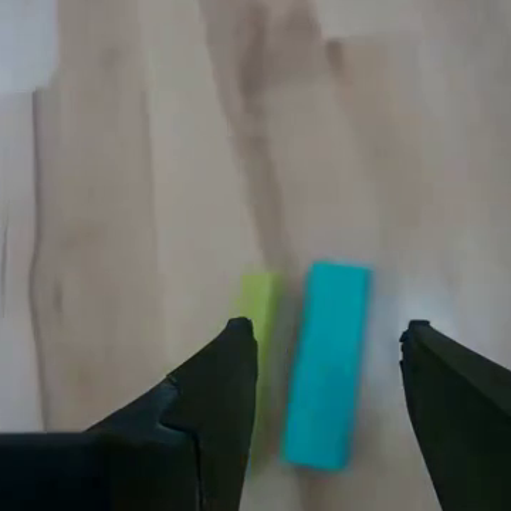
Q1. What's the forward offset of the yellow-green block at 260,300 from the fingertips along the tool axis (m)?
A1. Approximately 0.061 meters.

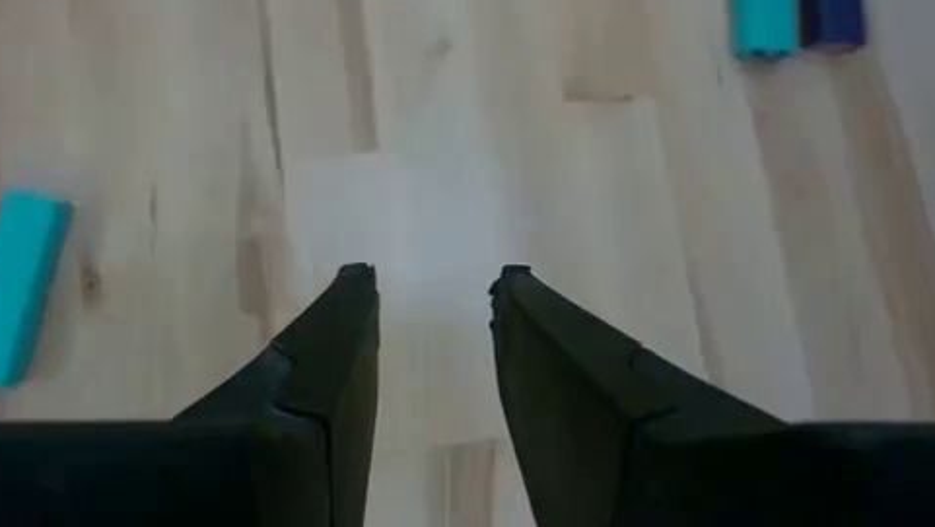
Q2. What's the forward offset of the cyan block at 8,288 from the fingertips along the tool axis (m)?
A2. Approximately 0.118 meters.

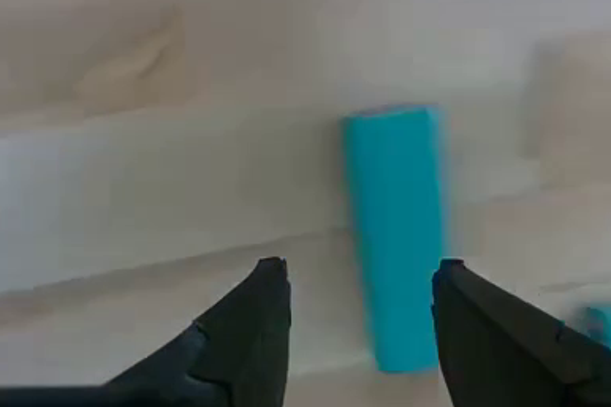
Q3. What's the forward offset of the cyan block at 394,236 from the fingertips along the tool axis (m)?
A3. Approximately 0.036 meters.

